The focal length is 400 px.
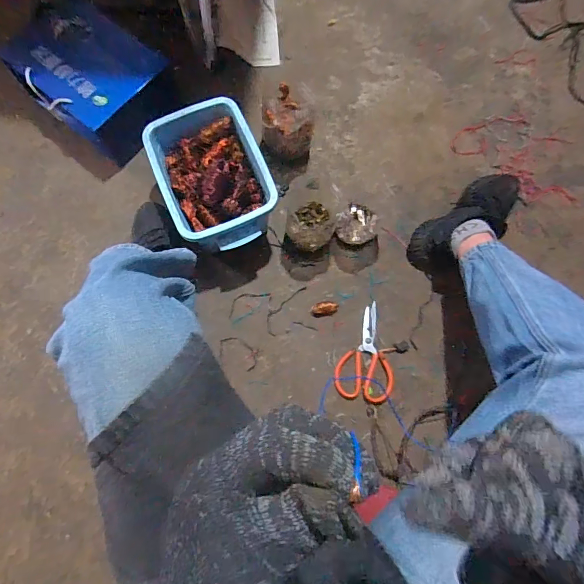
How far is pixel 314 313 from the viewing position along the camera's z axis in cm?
82.8

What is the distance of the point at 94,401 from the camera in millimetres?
345

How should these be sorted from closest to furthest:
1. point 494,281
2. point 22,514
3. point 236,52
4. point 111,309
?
1. point 111,309
2. point 494,281
3. point 22,514
4. point 236,52

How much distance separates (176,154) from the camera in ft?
2.58

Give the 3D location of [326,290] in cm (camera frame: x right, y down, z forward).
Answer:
(7.2, -0.4, 84.4)

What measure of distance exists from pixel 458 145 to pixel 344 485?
0.95 meters

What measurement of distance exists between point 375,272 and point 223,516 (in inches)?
28.91

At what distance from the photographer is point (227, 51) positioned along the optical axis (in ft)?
2.97

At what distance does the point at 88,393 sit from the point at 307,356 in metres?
0.51

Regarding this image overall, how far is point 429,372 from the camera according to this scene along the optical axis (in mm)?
800

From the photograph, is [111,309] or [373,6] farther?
[373,6]

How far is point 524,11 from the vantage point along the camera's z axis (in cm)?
95.9

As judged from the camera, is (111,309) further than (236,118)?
No

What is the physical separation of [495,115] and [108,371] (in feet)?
3.16

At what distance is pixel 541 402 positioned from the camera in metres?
0.47

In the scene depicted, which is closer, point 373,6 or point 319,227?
point 319,227

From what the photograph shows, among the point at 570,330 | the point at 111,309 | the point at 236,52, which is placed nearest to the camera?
the point at 111,309

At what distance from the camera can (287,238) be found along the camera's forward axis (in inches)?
33.42

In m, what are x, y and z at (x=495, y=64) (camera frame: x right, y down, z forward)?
(0.489, -0.549, 0.974)

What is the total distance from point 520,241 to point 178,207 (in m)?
0.74

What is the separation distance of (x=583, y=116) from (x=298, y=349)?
0.83 metres

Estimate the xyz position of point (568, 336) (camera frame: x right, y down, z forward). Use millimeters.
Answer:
(332, 54, 492)

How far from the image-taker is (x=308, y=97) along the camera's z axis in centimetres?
84.5
